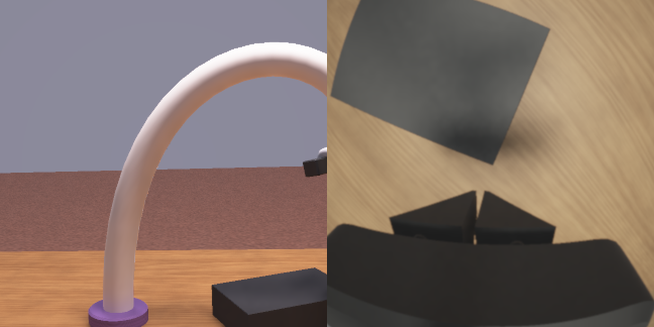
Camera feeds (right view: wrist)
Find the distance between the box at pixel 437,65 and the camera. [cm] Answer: approx. 14 cm
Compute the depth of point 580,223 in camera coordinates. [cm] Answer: approx. 25 cm
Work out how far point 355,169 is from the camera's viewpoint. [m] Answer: approx. 0.24 m
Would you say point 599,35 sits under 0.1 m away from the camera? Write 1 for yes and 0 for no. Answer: 0
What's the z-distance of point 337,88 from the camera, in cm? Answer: approx. 15 cm
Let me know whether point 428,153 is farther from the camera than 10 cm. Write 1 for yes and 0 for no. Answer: 1
